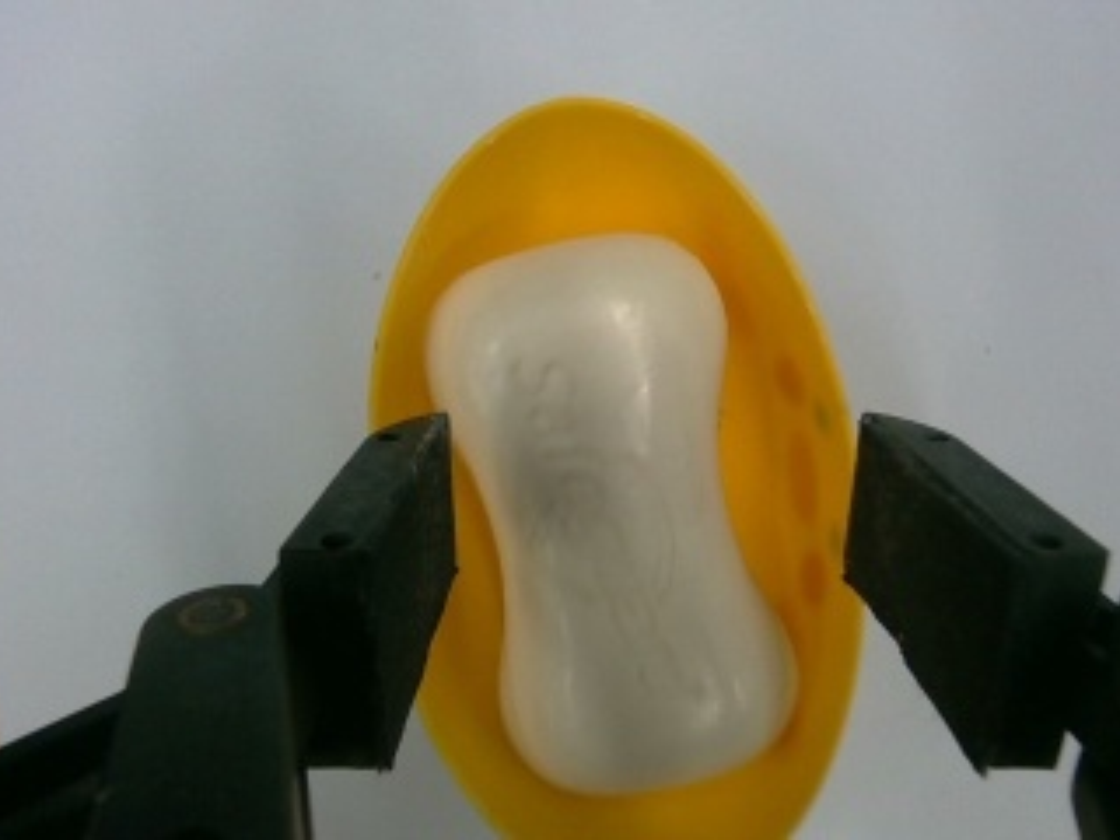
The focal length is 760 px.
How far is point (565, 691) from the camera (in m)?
0.12
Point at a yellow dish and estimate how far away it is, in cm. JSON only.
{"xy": [582, 169], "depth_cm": 13.3}
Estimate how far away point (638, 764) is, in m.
0.12
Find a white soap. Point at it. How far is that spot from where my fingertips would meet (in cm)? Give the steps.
Where the fingertips would meet: pixel (650, 463), depth ≈ 11.2 cm
White soap: pixel (579, 327), depth ≈ 11.5 cm
Ahead = object depth − fingertip depth = 11.5 − 11.2 = 0.3 cm
Right of the fingertips ≈ -1.0 cm
Down from the fingertips ≈ -2.0 cm
Total distance = √(ahead² + right² + down²) = √(0.3² + (-1.0)² + (-2.0)²) = 2.3 cm
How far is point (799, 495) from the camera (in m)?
0.13
